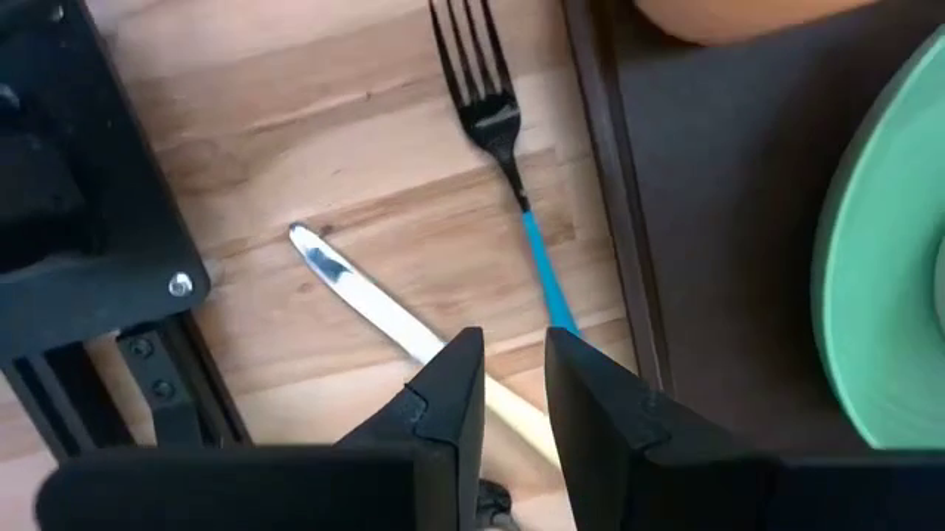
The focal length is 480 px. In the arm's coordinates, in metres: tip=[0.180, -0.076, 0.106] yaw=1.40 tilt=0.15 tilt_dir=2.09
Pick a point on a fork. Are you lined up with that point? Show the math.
Fork: at (488, 108)
Where the gripper would land: (470, 250)
Gap right in the picture ≈ 0.008 m
Gap up in the picture ≈ 0.061 m
Picture right, in the arm's axes = (cos(yaw), sin(yaw)) = (cos(1.40), sin(1.40)) = (0.170, 0.985)
Picture up, in the arm's axes = (-sin(yaw), cos(yaw)) = (-0.985, 0.170)
Move = gap right · picture right + gap up · picture up = 0.008 · (0.170, 0.985) + 0.061 · (-0.985, 0.170) = (-0.059, 0.018) m
Goal = tip + move = (0.180, -0.076) + (-0.059, 0.018) = (0.121, -0.058) m
Distance to move = √((-0.059)² + 0.018²) = 0.062 m
Lined up (within 0.02 m)? 0.062 ≥ 0.02, so no
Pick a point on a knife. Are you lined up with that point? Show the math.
Knife: at (359, 292)
Where the gripper would land: (470, 250)
Gap right in the picture ≈ -0.052 m
Gap up in the picture ≈ -0.018 m
Picture right, in the arm's axes = (cos(yaw), sin(yaw)) = (cos(1.40), sin(1.40)) = (0.170, 0.985)
Picture up, in the arm's axes = (-sin(yaw), cos(yaw)) = (-0.985, 0.170)
Move = gap right · picture right + gap up · picture up = -0.052 · (0.170, 0.985) + (-0.018) · (-0.985, 0.170) = (0.009, -0.054) m
Goal = tip + move = (0.180, -0.076) + (0.009, -0.054) = (0.189, -0.130) m
Distance to move = √(0.009² + (-0.054)²) = 0.055 m
Lined up (within 0.02 m)? 0.055 ≥ 0.02, so no
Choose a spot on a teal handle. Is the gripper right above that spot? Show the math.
Teal handle: at (558, 311)
Where the gripper would land: (470, 250)
Gap right in the picture ≈ 0.041 m
Gap up in the picture ≈ -0.031 m
Picture right, in the arm's axes = (cos(yaw), sin(yaw)) = (cos(1.40), sin(1.40)) = (0.170, 0.985)
Picture up, in the arm's axes = (-sin(yaw), cos(yaw)) = (-0.985, 0.170)
Move = gap right · picture right + gap up · picture up = 0.041 · (0.170, 0.985) + (-0.031) · (-0.985, 0.170) = (0.038, 0.035) m
Goal = tip + move = (0.180, -0.076) + (0.038, 0.035) = (0.218, -0.041) m
Distance to move = √(0.038² + 0.035²) = 0.052 m
Lined up (within 0.02 m)? 0.052 ≥ 0.02, so no
